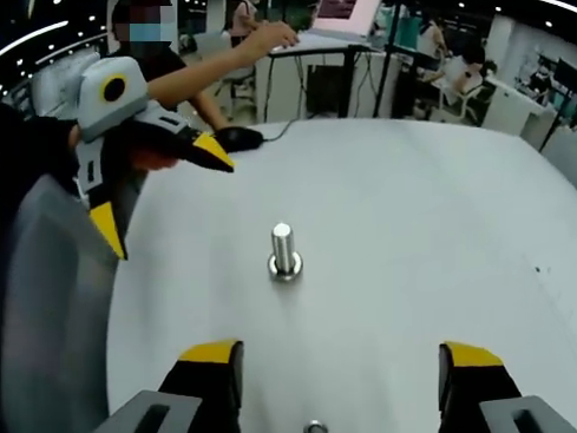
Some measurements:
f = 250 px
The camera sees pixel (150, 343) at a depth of 208 mm.
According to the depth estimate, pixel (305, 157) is 430 mm from the camera.
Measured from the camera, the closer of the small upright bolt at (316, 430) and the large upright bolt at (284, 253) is the small upright bolt.
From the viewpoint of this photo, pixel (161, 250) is 295 mm away.
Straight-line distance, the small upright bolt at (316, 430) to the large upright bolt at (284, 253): 159 mm.
